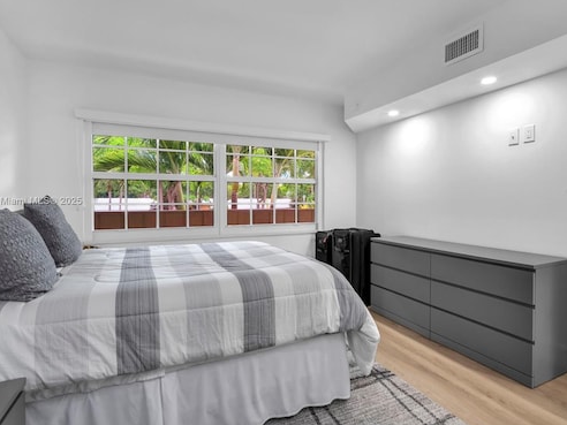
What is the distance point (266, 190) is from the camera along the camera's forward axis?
419 centimetres

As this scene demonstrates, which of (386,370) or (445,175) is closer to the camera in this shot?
(386,370)

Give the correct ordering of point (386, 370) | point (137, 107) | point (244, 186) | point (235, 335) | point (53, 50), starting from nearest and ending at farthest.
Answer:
point (235, 335) < point (386, 370) < point (53, 50) < point (137, 107) < point (244, 186)

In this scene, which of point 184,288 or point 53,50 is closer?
point 184,288

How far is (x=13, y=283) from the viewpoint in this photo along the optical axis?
1430mm

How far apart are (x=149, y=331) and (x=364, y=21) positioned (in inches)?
93.9

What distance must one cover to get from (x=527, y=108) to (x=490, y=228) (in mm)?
987

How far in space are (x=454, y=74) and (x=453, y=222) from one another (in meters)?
1.35

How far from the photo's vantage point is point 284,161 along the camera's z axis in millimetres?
4225

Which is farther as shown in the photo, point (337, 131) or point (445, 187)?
point (337, 131)

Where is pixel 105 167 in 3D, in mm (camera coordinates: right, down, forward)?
(-1792, -460, 3462)

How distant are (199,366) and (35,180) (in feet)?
8.66

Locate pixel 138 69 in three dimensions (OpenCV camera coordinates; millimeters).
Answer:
(-1409, -1406, 3301)

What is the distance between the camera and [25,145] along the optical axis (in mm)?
3074

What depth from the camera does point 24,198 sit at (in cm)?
305

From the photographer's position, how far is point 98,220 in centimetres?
346

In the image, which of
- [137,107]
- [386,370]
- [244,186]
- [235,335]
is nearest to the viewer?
[235,335]

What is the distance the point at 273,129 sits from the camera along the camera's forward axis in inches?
156

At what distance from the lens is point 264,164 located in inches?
162

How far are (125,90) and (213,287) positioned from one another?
2688mm

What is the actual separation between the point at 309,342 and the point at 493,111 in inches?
94.3

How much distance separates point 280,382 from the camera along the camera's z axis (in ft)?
5.67

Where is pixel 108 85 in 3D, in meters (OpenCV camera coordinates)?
(-1.71, -1.25, 3.34)
